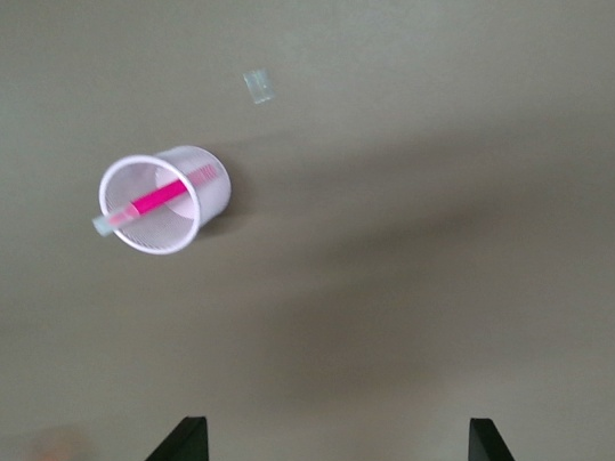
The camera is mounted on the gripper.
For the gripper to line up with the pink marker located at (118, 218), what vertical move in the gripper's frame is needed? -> up: 3.1 inches
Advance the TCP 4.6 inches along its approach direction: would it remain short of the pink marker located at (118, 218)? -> yes
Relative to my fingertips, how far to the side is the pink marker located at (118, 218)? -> left: 8.5 inches
